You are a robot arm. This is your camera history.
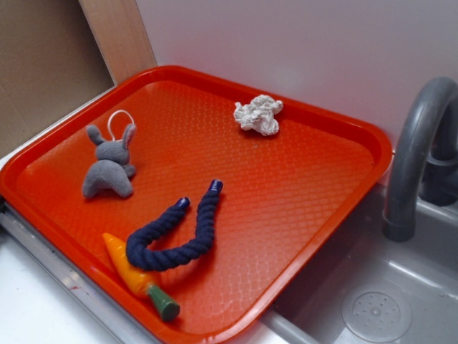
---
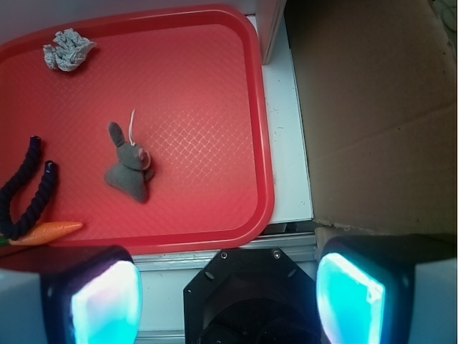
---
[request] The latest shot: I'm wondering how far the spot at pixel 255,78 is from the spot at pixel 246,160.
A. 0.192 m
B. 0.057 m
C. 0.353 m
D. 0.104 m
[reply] D
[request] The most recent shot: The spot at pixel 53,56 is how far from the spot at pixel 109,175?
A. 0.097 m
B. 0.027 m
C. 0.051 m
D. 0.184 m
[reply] D
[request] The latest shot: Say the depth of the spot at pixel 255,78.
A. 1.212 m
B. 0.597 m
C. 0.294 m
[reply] C
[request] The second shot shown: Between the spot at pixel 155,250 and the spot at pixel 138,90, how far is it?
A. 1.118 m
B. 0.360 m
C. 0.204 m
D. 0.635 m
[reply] C
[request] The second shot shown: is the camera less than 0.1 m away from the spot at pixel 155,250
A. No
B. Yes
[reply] A
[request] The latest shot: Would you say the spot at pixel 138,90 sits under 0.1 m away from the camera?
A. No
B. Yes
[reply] A
